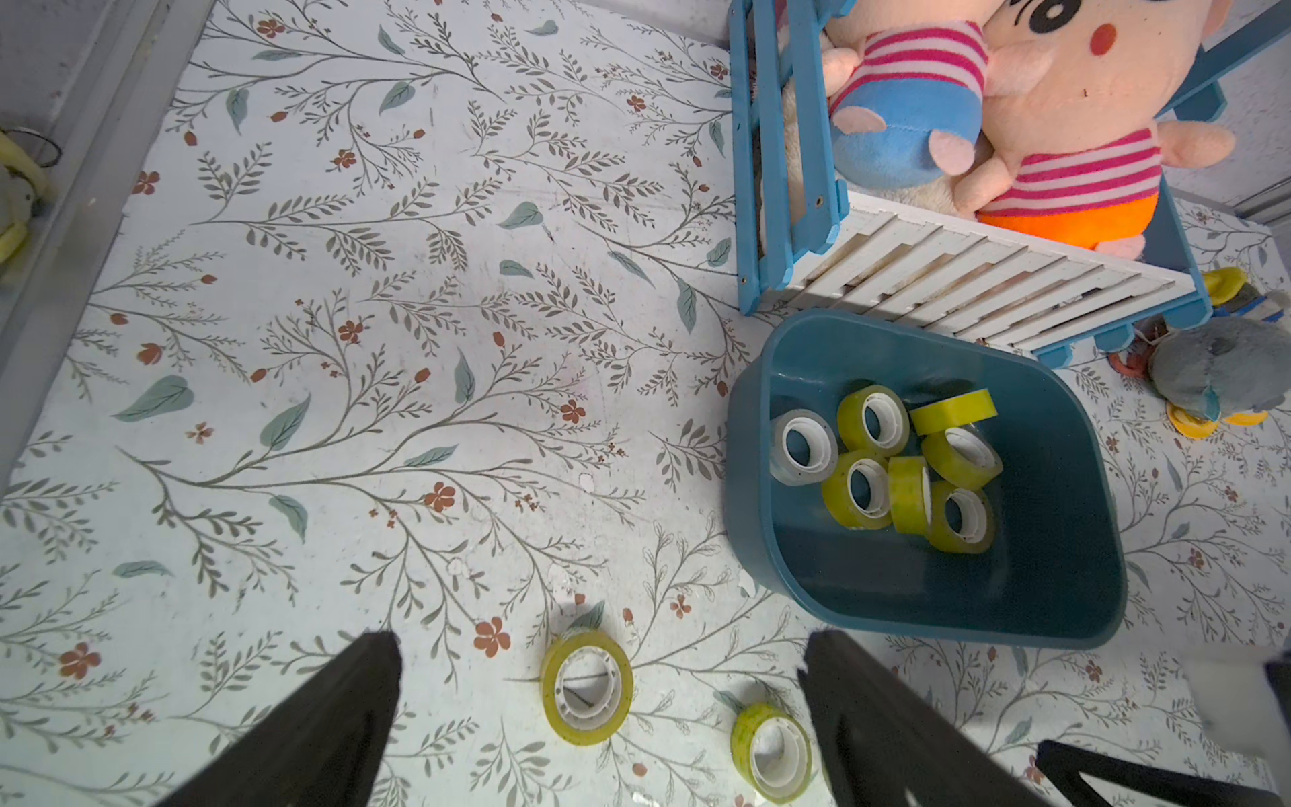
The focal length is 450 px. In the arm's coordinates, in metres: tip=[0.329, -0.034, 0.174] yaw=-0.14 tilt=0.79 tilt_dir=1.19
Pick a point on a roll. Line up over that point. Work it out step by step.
Roll: at (800, 421)
Where the gripper would land: (544, 587)
Offset right in the image ≈ 0.167 m
Offset up in the image ≈ 0.095 m
Image right, in the arm's axes = (cos(yaw), sin(yaw)) = (cos(-0.14), sin(-0.14)) = (0.990, -0.140)
Image up, in the arm's axes = (-sin(yaw), cos(yaw)) = (0.140, 0.990)
Move = offset right * image right + offset up * image up = 0.167 * (0.990, -0.140) + 0.095 * (0.140, 0.990) = (0.179, 0.071) m
New position = tip + move = (0.329, -0.034) + (0.179, 0.071) = (0.508, 0.037) m
Distance to move = sqrt(0.179^2 + 0.071^2) = 0.193 m
Lined up to begin with (within 0.02 m)? 0.193 >= 0.02, so no
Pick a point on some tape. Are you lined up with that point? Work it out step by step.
Tape: at (585, 676)
Where the gripper would land: (544, 587)
Offset right in the image ≈ 0.024 m
Offset up in the image ≈ -0.044 m
Image right, in the arm's axes = (cos(yaw), sin(yaw)) = (cos(-0.14), sin(-0.14)) = (0.990, -0.140)
Image up, in the arm's axes = (-sin(yaw), cos(yaw)) = (0.140, 0.990)
Move = offset right * image right + offset up * image up = 0.024 * (0.990, -0.140) + (-0.044) * (0.140, 0.990) = (0.018, -0.047) m
New position = tip + move = (0.329, -0.034) + (0.018, -0.047) = (0.347, -0.081) m
Distance to move = sqrt(0.018^2 + (-0.047)^2) = 0.050 m
Lined up (within 0.02 m)? 0.050 >= 0.02, so no
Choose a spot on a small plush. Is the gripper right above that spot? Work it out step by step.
Small plush: at (1069, 180)
Where the gripper would land: (544, 587)
Offset right in the image ≈ 0.325 m
Offset up in the image ≈ 0.234 m
Image right, in the arm's axes = (cos(yaw), sin(yaw)) = (cos(-0.14), sin(-0.14)) = (0.990, -0.140)
Image up, in the arm's axes = (-sin(yaw), cos(yaw)) = (0.140, 0.990)
Move = offset right * image right + offset up * image up = 0.325 * (0.990, -0.140) + 0.234 * (0.140, 0.990) = (0.355, 0.186) m
New position = tip + move = (0.329, -0.034) + (0.355, 0.186) = (0.684, 0.152) m
Distance to move = sqrt(0.355^2 + 0.186^2) = 0.401 m
Lined up (within 0.02 m)? 0.401 >= 0.02, so no
